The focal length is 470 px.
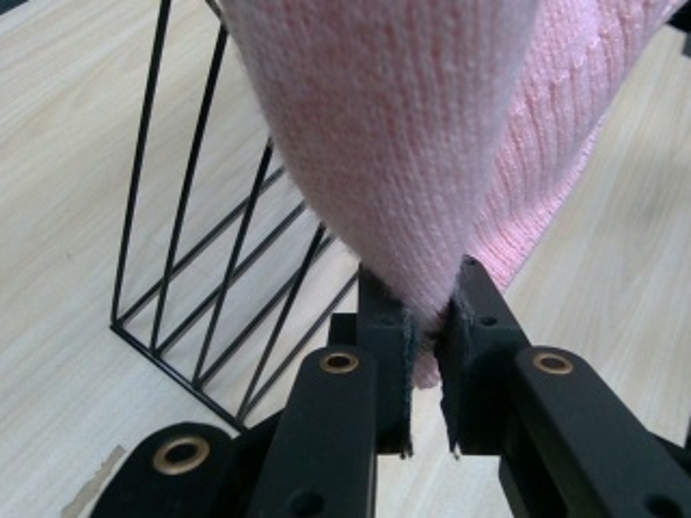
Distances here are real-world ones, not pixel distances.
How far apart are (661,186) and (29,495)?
49.8 centimetres

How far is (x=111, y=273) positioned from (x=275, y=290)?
10.4cm

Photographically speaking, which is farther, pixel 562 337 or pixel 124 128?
pixel 124 128

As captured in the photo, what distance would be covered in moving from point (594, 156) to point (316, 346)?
29.9cm

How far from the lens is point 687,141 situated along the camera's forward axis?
423 mm

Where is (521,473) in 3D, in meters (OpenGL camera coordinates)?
(0.027, -0.032, -0.069)

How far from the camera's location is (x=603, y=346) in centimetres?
31.8

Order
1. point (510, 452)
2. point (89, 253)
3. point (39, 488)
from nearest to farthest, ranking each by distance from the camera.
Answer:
point (510, 452) → point (39, 488) → point (89, 253)

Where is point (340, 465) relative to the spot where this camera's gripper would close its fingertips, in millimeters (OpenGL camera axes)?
(-18, -15, 61)

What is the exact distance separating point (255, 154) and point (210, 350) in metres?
0.156

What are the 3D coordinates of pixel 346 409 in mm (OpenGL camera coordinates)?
(0, -19, -61)

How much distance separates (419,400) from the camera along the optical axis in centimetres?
29.0

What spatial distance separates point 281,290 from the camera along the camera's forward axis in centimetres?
31.3

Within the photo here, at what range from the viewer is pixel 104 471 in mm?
256

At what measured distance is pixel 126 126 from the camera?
0.364 m

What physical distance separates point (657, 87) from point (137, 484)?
0.563 meters

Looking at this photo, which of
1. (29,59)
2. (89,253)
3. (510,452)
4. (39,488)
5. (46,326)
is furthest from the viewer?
(29,59)

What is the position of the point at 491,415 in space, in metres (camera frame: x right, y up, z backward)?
(0.025, -0.027, -0.080)

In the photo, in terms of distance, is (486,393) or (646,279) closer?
(486,393)

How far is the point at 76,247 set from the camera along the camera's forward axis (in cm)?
31.5

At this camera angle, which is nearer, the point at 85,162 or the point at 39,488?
the point at 39,488

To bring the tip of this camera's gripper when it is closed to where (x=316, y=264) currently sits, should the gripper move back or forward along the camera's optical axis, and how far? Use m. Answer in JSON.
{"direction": "forward", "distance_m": 0.213}

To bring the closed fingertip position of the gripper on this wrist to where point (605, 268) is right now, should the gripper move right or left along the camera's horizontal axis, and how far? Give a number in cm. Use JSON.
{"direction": "right", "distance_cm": 18.4}

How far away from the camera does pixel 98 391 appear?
27.4cm

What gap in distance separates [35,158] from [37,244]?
71mm

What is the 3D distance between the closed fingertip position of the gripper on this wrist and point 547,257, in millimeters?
271

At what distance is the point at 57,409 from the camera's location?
0.881ft
